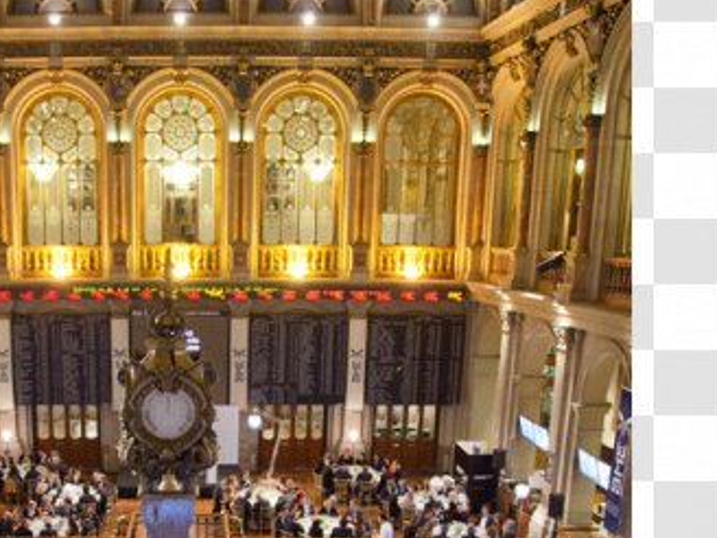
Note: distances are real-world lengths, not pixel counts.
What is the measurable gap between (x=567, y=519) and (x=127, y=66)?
1338cm

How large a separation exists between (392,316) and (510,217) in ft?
11.5

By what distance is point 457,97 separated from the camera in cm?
2193

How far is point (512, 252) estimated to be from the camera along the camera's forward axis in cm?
2028

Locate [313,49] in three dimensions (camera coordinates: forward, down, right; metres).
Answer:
(21.16, -5.10, -1.05)

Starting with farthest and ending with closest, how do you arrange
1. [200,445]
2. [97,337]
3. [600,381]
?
[97,337] > [600,381] > [200,445]

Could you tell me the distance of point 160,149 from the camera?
21.1m

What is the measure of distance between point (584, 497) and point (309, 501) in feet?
18.3

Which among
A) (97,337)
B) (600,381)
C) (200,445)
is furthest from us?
(97,337)

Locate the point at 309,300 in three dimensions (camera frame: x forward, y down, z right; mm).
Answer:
(21525, 754, -1161)

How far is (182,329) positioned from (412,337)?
15170 mm

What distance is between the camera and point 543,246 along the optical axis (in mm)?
19664

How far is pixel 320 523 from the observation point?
16.1 metres

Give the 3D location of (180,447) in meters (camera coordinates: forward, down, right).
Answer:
(7.23, 1.47, -1.45)

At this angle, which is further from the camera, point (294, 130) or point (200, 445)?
point (294, 130)

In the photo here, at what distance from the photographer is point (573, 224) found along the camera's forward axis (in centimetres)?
1852

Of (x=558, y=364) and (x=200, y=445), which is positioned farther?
(x=558, y=364)

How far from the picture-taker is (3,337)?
20205mm

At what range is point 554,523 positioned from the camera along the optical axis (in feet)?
57.7

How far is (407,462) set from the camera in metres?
23.1

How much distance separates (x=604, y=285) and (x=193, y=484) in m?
11.4

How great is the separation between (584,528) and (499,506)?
9.38ft

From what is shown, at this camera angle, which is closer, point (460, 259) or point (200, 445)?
point (200, 445)
